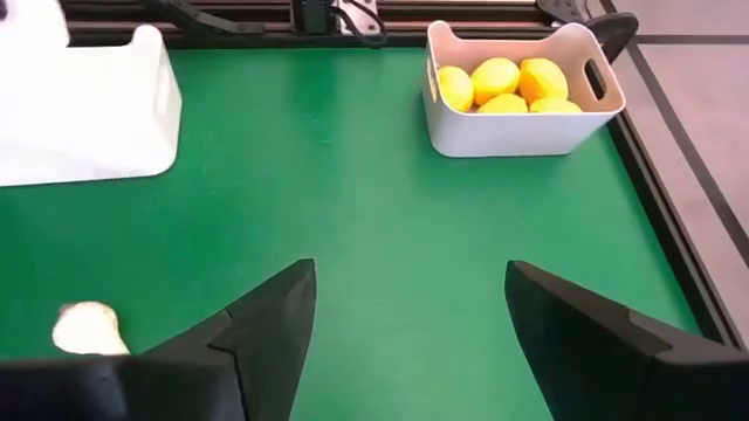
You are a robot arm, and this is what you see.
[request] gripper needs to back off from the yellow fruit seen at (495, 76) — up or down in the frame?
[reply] down
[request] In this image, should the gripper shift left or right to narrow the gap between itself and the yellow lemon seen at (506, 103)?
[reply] right
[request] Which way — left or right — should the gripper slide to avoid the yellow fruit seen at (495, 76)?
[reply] left
